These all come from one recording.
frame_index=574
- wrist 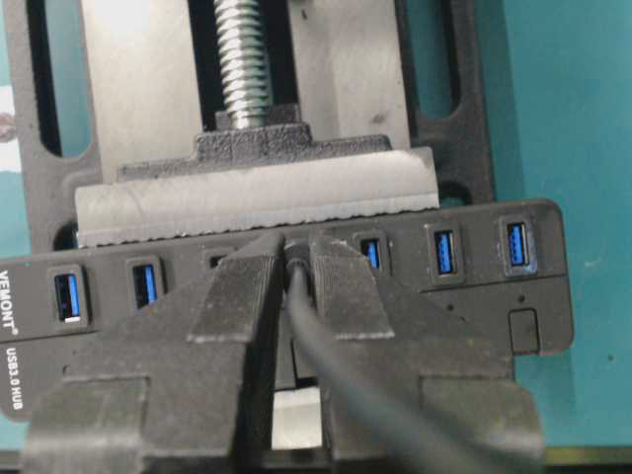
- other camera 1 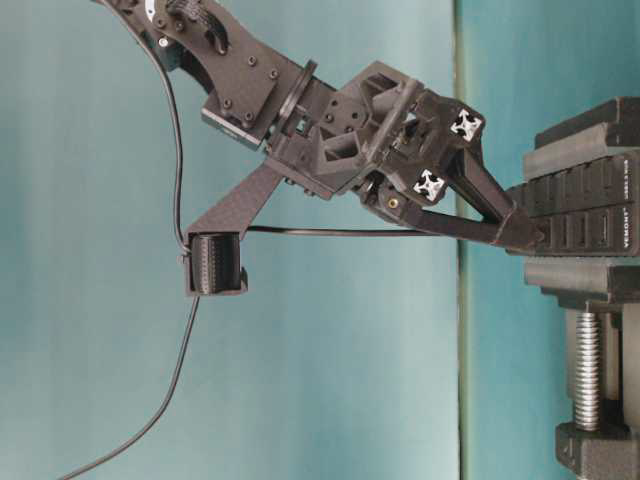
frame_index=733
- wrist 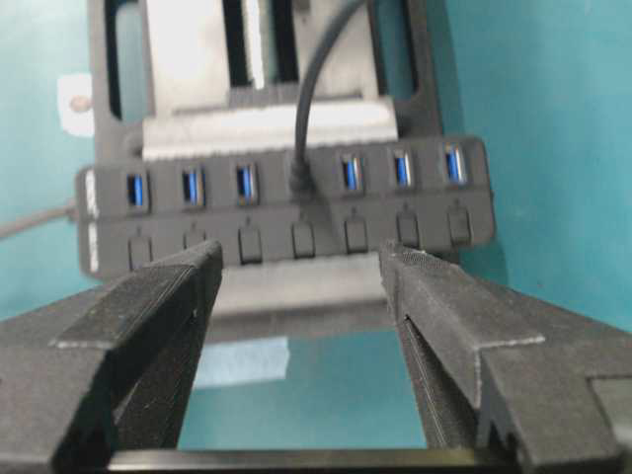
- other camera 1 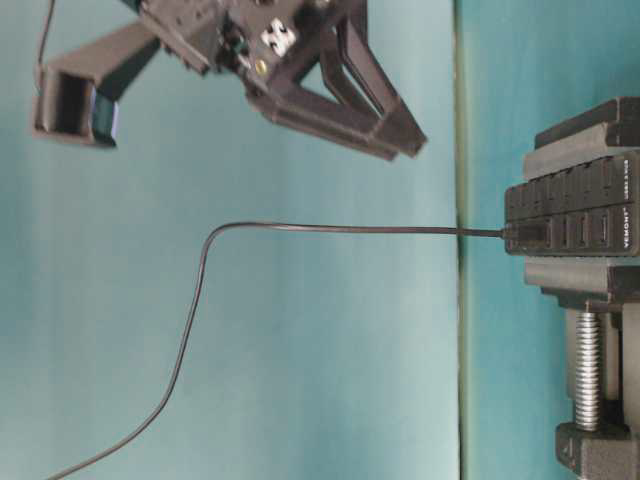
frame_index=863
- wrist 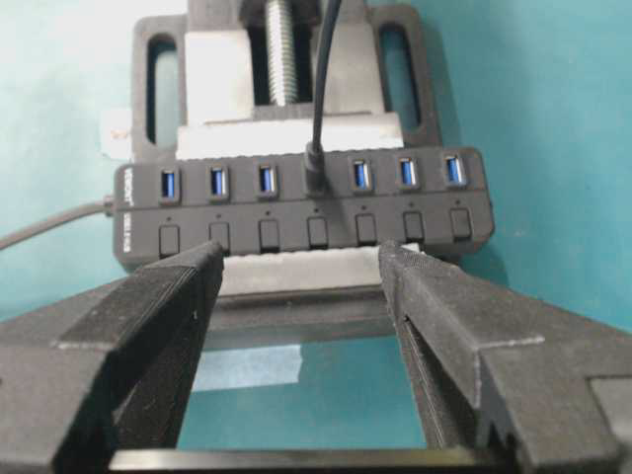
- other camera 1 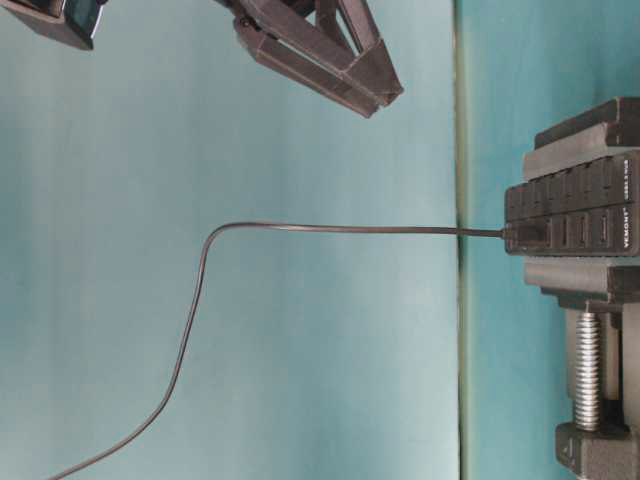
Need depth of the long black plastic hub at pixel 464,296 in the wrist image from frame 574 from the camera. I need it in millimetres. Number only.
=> 176
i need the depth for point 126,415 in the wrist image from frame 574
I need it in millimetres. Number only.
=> 82
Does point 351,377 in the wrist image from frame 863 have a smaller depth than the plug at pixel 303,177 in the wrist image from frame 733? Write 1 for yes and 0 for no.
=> 0
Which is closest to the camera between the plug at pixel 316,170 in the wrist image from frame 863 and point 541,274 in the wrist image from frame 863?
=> plug at pixel 316,170 in the wrist image from frame 863
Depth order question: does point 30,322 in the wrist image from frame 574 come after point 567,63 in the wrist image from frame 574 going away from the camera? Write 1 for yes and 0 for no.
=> 0
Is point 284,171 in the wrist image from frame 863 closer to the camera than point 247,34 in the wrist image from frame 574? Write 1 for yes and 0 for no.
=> 0
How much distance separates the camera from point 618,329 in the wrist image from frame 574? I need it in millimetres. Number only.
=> 235
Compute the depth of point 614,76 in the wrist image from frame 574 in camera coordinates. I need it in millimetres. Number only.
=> 229
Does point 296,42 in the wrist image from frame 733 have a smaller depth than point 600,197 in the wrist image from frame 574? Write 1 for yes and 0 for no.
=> 0
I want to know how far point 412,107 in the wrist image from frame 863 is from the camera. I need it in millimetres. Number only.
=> 359
